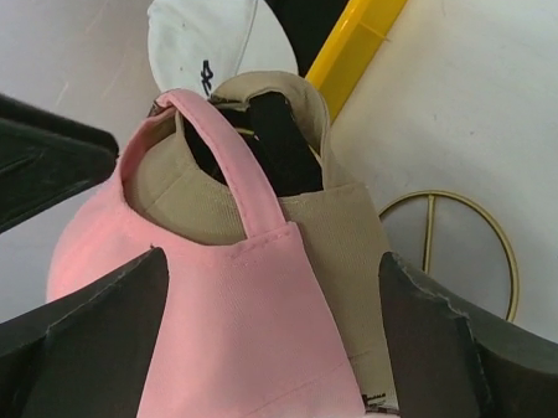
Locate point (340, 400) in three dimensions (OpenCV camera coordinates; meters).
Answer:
(0.026, 0.079, 0.201)

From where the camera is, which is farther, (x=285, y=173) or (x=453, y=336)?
(x=285, y=173)

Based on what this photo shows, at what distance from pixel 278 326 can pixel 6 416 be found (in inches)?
4.96

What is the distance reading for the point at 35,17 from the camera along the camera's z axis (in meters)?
0.600

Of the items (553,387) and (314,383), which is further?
(314,383)

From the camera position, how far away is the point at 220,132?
20.7 cm

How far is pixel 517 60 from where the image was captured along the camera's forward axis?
347 mm

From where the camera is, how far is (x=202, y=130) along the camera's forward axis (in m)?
0.209

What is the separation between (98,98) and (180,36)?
0.239 meters

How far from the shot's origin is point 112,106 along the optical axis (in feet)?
2.352

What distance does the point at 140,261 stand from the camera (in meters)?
0.131

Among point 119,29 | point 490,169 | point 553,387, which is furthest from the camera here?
point 119,29

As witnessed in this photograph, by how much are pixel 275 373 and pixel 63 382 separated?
0.115 meters

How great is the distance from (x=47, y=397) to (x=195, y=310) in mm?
109

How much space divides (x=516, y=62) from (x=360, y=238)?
23.8 centimetres

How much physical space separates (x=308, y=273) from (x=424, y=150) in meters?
0.245

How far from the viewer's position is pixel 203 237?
0.631 feet

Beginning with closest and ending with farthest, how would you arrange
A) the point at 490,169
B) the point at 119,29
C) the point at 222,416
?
the point at 222,416
the point at 490,169
the point at 119,29

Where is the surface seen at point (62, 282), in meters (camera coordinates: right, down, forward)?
(-0.091, 0.031, 0.207)

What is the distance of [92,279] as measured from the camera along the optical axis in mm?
201

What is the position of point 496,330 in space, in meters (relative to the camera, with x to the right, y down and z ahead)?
(0.038, 0.022, 0.084)

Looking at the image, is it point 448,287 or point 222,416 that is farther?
point 448,287

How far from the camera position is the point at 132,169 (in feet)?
0.736
